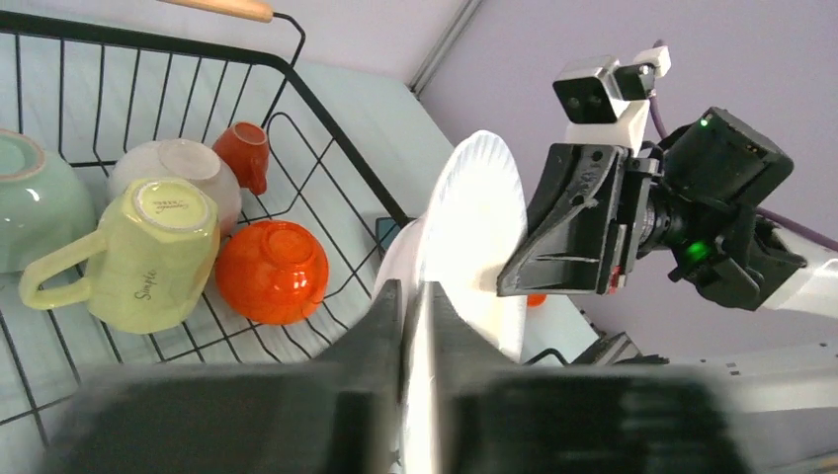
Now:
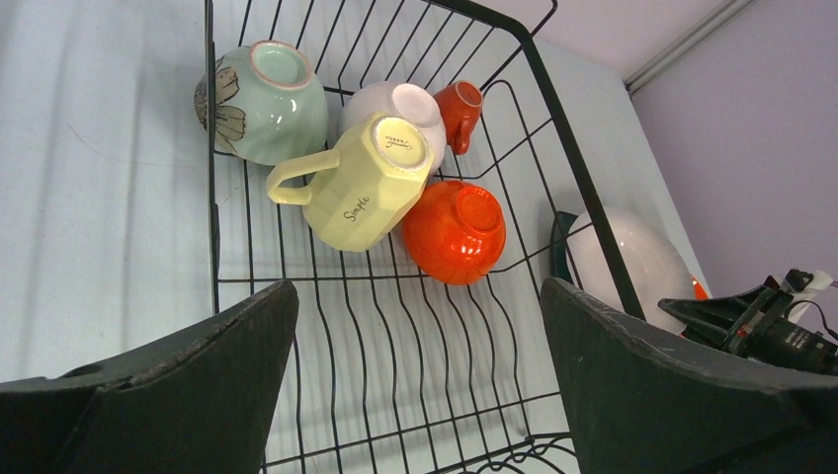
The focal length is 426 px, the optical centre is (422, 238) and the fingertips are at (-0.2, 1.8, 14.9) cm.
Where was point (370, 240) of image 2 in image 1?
[179, 311]
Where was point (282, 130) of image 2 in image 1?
[27, 226]
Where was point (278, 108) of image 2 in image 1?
[10, 203]
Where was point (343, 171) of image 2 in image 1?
[115, 251]
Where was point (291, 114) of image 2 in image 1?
[33, 204]
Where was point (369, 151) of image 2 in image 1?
[136, 223]
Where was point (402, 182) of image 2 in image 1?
[187, 243]
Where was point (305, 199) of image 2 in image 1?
[83, 294]
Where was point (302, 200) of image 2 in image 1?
[79, 296]
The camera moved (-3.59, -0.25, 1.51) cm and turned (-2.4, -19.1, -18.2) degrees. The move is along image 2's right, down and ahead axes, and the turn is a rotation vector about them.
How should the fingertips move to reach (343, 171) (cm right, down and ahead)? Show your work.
In image 1: (115, 251)
Lens distortion: small, but the parallax is too slight for a reliable depth
Estimated depth ≈ 31.3 cm
Right of the camera = (x - centre x) · depth / focal length = (343 - 422) · 31.3 / 426 = -5.8 cm
Down from the camera = (y - centre y) · depth / focal length = (171 - 238) · 31.3 / 426 = -4.9 cm
Offset = (right, down, depth) - fingertips = (-5.8, -4.9, 31.3) - (-0.2, 1.8, 14.9) = (-5.6, -6.7, 16.4) cm
Would the fingertips close on that exact spot? no
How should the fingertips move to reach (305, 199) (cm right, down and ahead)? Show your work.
In image 1: (83, 294)
Lens distortion: small, but the parallax is too slight for a reliable depth
Estimated depth ≈ 35.5 cm
Right of the camera = (x - centre x) · depth / focal length = (305 - 422) · 35.5 / 426 = -9.8 cm
Down from the camera = (y - centre y) · depth / focal length = (199 - 238) · 35.5 / 426 = -3.2 cm
Offset = (right, down, depth) - fingertips = (-9.8, -3.2, 35.5) - (-0.2, 1.8, 14.9) = (-9.6, -5.0, 20.6) cm
Would the fingertips close on that exact spot? no
